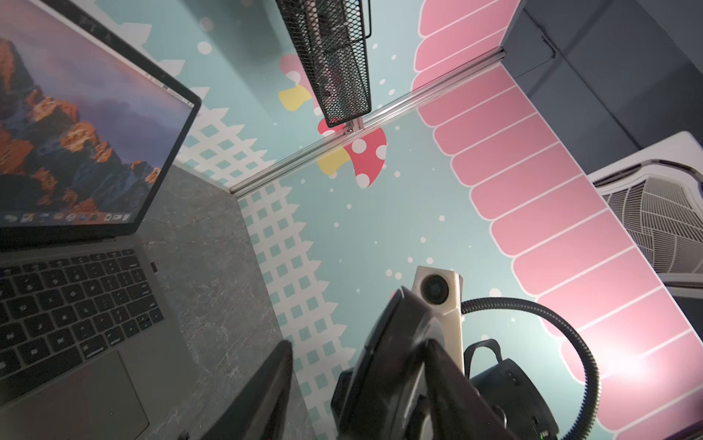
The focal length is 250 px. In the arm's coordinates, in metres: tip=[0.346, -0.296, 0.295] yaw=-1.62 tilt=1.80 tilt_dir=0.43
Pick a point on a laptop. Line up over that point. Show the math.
Laptop: pixel (99, 115)
Spot straight below the gripper: (355, 352)
Offset right in the picture ≈ -0.248 m
Offset up in the picture ≈ 0.138 m
Picture right, in the arm's axes = (cos(yaw), sin(yaw)) = (cos(-1.62), sin(-1.62)) = (-0.049, -0.999)
Picture up, in the arm's axes = (-sin(yaw), cos(yaw)) = (0.999, -0.049)
Move = offset right × picture right + offset up × picture up = -0.248 × (-0.049, -0.999) + 0.138 × (0.999, -0.049) = (0.150, 0.241) m
New position = tip + move = (0.346, -0.296) + (0.150, 0.241) = (0.496, -0.055) m
Length of the move = √(0.150² + 0.241²) = 0.284 m
Lined up to begin with (within 0.02 m)? 0.284 ≥ 0.02, so no
